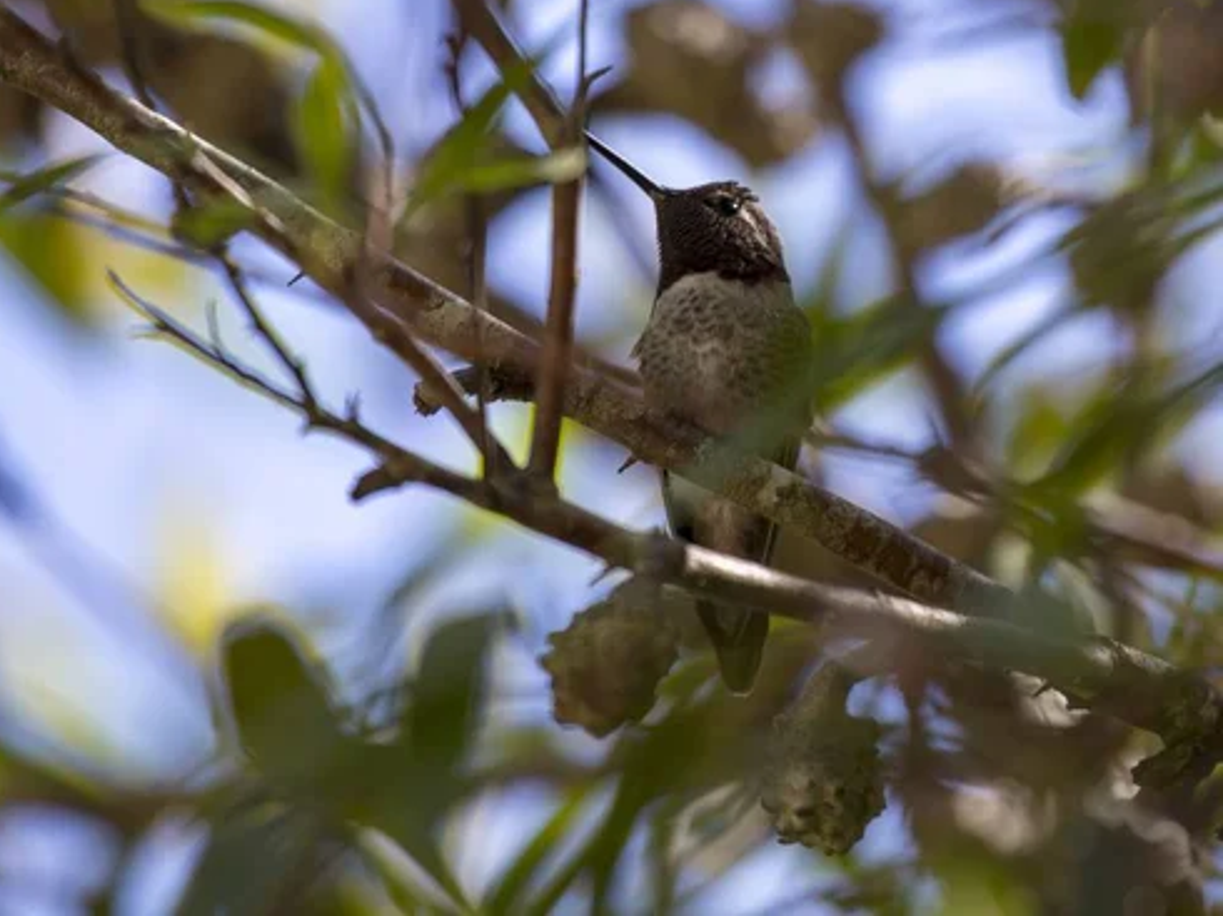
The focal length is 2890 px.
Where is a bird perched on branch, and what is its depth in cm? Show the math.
Position in the image: (725, 375)
Opposite edges: (710, 185), (750, 690)
Span in the image = √((750 − 710)² + (690 − 185)²) = 507 px
Real span ≈ 8.7 cm
Distance from the camera = focal length × real span ÷ span in the image = 2890 × 8.7 ÷ 507 = 49.6 cm
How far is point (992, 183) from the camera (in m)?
0.469
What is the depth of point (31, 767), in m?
0.513
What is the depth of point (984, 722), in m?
0.380
